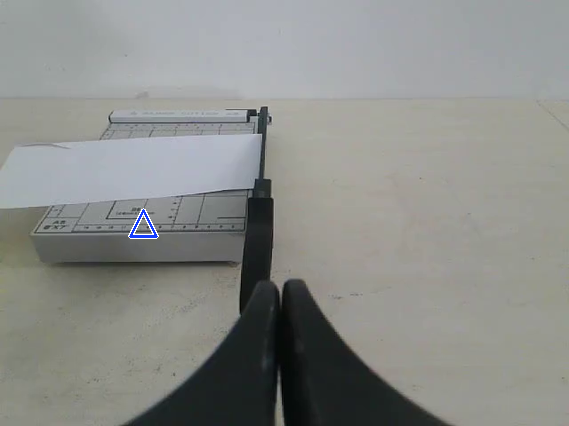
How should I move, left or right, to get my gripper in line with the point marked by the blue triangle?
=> left
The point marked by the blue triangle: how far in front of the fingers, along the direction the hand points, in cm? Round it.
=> 23 cm
